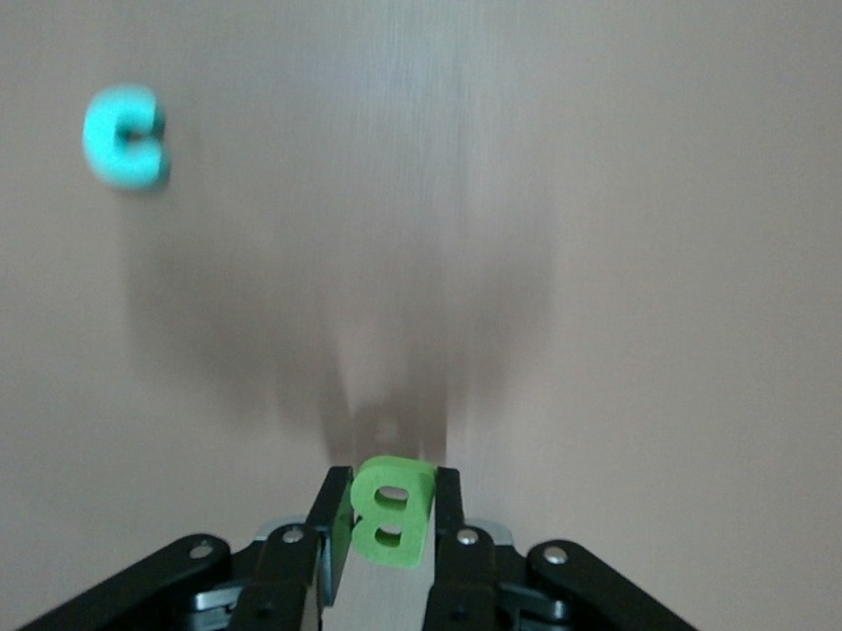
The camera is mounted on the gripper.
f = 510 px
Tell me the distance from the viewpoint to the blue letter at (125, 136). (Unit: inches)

6.1in

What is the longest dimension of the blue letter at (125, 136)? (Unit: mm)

31mm

